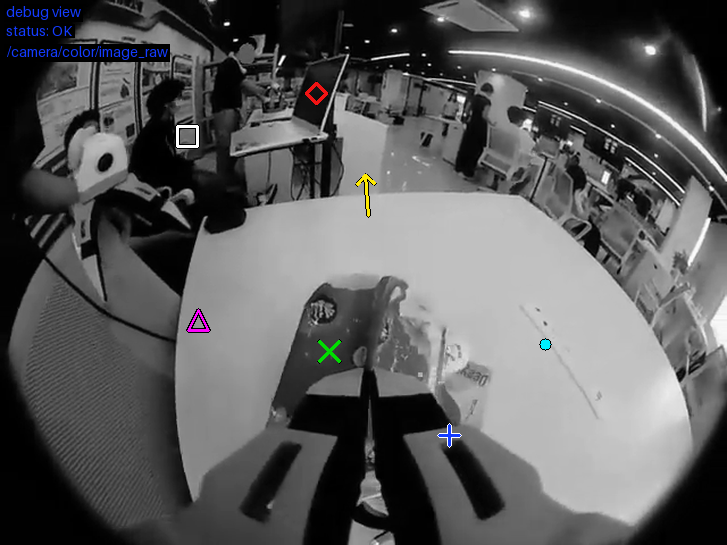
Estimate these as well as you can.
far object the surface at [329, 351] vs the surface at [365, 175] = surface at [365, 175]
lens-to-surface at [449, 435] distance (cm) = 6
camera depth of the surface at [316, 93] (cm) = 57
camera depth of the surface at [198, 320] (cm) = 28
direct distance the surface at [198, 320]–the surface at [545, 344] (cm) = 57
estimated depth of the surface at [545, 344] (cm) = 32
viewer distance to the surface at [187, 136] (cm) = 251
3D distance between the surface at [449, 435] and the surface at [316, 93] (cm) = 79
